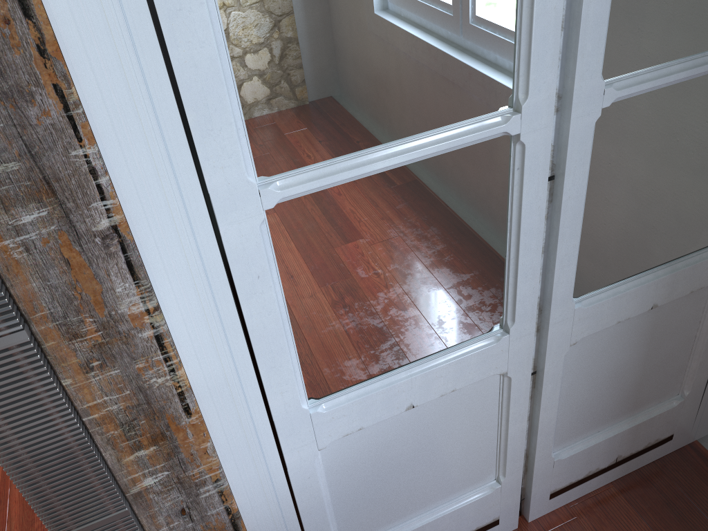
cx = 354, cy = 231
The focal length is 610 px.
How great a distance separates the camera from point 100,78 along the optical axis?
655mm

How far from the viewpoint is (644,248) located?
1.20 m

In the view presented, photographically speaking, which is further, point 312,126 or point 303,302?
point 303,302

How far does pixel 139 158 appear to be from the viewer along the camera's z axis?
0.71 metres

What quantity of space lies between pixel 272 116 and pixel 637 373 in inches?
44.8

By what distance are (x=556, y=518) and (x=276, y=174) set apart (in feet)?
4.27

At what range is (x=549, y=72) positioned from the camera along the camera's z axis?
2.88 ft

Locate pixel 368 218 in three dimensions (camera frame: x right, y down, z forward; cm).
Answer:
(2, -2, 90)

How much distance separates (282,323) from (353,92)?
0.37 meters

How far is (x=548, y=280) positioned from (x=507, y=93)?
0.41 m

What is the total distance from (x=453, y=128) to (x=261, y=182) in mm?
288

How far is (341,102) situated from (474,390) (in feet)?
2.31

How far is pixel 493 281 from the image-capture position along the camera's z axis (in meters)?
1.08

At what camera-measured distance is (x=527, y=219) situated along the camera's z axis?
101 centimetres

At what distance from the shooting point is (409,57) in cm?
80

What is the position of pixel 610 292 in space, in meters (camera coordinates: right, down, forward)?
(0.51, 0.12, 1.22)

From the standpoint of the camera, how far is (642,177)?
109 centimetres

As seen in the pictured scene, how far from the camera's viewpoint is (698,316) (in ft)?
4.67

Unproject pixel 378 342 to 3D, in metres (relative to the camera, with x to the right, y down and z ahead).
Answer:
(0.04, 0.19, 1.05)

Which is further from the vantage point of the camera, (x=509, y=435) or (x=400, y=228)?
(x=509, y=435)

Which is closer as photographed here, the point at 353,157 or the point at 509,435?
the point at 353,157

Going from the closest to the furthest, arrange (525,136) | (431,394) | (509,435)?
(525,136), (431,394), (509,435)

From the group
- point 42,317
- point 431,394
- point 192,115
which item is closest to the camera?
point 192,115
